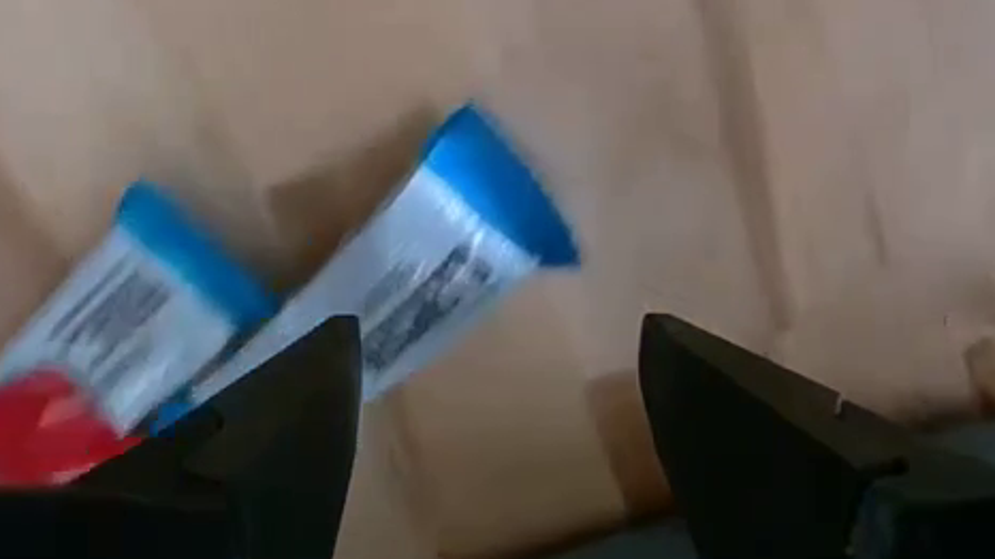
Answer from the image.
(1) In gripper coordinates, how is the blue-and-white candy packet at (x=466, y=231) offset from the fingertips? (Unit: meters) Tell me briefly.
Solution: 0.007 meters to the left, 0.013 meters up and 0.013 meters forward.
